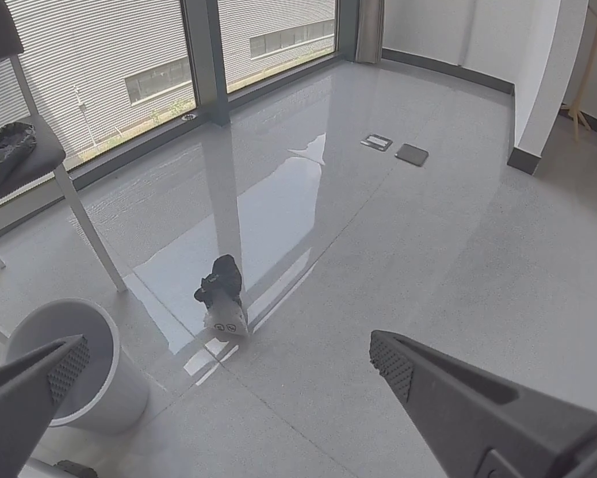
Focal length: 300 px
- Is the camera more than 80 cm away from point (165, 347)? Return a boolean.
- False
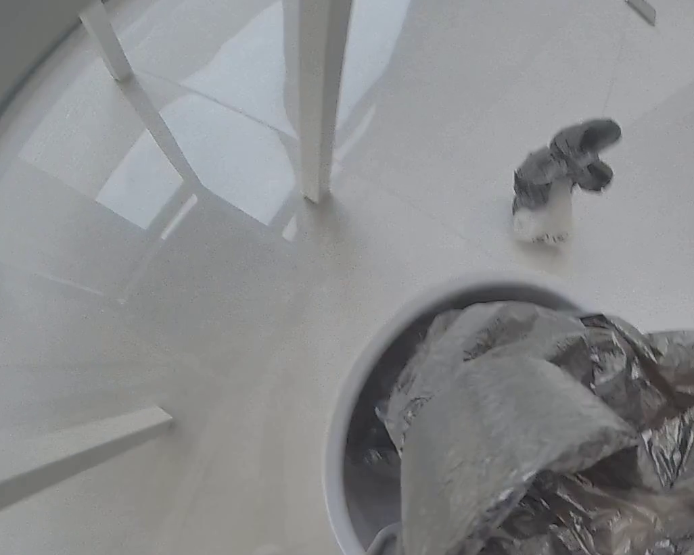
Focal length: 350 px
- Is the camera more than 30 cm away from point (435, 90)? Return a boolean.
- True
